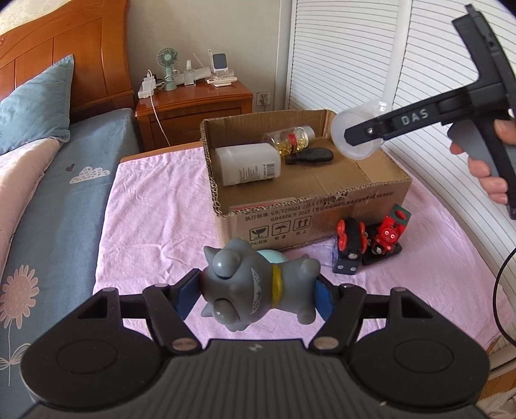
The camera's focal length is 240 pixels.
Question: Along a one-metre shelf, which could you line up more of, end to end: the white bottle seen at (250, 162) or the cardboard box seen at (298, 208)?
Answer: The white bottle

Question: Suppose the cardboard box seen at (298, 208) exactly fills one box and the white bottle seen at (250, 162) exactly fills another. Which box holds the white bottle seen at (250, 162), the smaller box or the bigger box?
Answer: The smaller box

